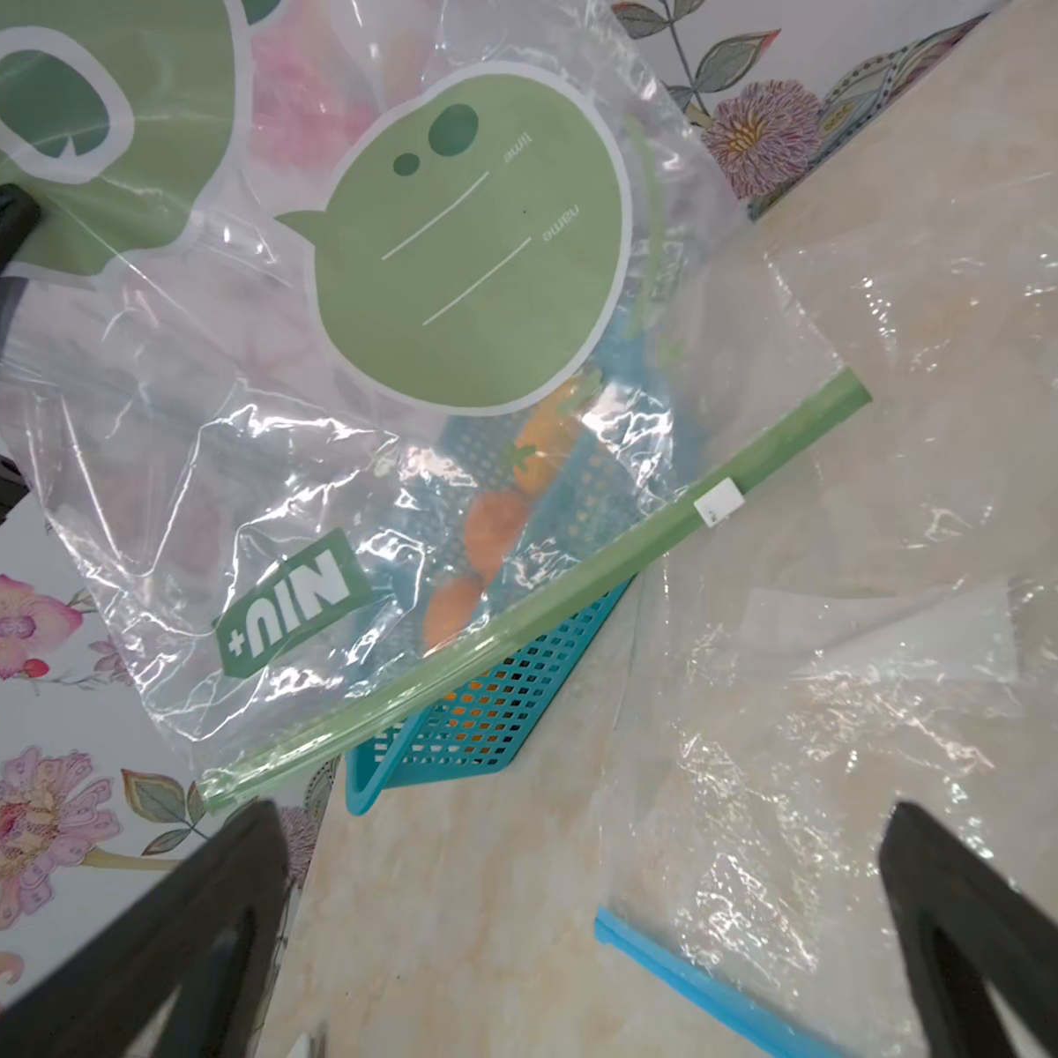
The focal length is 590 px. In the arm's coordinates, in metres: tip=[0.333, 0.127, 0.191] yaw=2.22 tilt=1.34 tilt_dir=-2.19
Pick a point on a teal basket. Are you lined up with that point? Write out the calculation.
Teal basket: pixel (463, 740)
Going straight down, the gripper lands at: (1056, 956)
Gap right in the image ~ -0.283 m
Gap up in the image ~ 0.131 m
Image right, in the arm's axes = (cos(yaw), sin(yaw)) = (cos(2.22), sin(2.22)) = (-0.605, 0.797)
Image up, in the arm's axes = (-sin(yaw), cos(yaw)) = (-0.797, -0.605)
Move = gap right * image right + gap up * image up = -0.283 * (-0.605, 0.797) + 0.131 * (-0.797, -0.605) = (0.067, -0.305) m
Goal = tip + move = (0.333, 0.127) + (0.067, -0.305) = (0.400, -0.178) m
Length of the move = sqrt(0.067**2 + (-0.305)**2) = 0.312 m
Lined up (within 0.02 m)? 0.312 >= 0.02, so no
